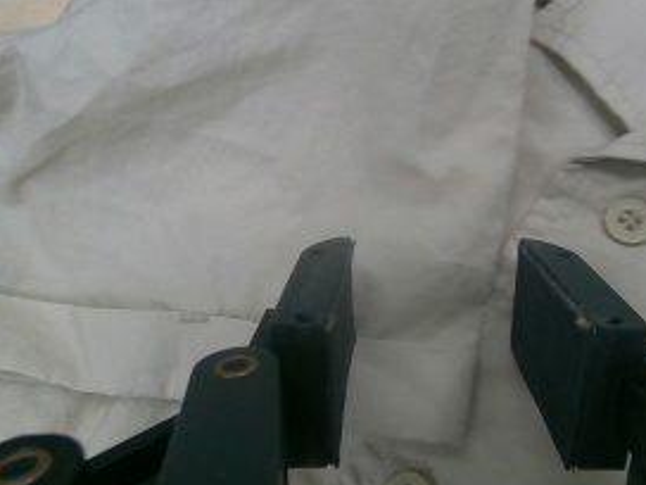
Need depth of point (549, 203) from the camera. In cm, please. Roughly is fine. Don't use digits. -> ten centimetres
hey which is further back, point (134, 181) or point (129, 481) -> point (134, 181)
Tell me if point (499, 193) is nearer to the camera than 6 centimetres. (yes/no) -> no
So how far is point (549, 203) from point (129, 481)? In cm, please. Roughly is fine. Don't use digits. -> eight centimetres
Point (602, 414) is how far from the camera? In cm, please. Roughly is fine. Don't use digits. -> seven centimetres
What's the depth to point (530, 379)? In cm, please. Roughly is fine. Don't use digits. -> eight centimetres
